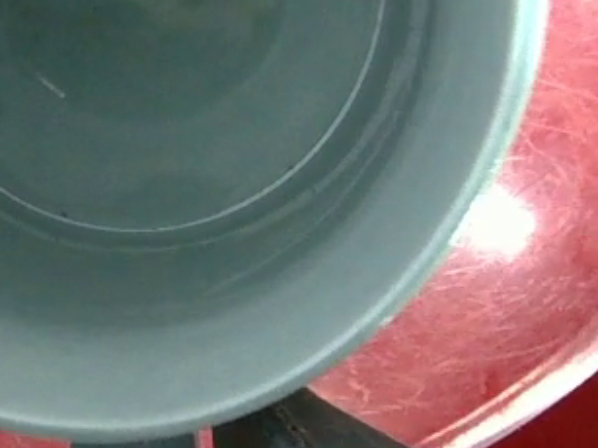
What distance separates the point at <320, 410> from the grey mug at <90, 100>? 6.8 cm
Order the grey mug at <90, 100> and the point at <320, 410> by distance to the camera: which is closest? the point at <320, 410>
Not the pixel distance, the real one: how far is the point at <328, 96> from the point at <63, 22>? 4.6 cm
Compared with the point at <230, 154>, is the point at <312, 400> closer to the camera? yes
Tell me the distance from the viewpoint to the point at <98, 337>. 9.9 cm
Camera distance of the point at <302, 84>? 13.7 cm
